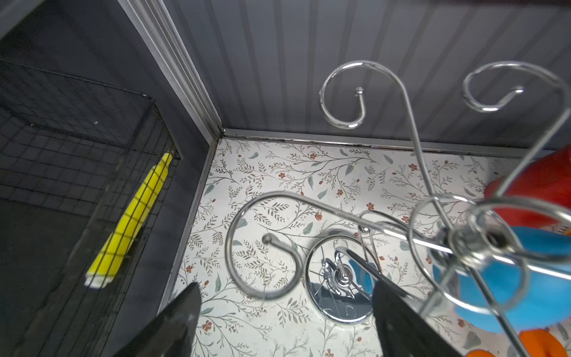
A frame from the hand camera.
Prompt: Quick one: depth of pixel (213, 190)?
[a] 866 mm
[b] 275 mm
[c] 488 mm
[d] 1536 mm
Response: c

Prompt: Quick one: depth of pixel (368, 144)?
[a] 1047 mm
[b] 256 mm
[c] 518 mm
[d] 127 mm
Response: c

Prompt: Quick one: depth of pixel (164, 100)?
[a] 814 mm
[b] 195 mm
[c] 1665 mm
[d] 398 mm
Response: d

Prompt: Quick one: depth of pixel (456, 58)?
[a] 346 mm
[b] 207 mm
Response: a

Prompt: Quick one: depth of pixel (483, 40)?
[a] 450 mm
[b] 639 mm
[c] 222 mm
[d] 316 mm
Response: d

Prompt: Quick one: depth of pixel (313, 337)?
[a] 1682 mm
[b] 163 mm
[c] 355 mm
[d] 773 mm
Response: c

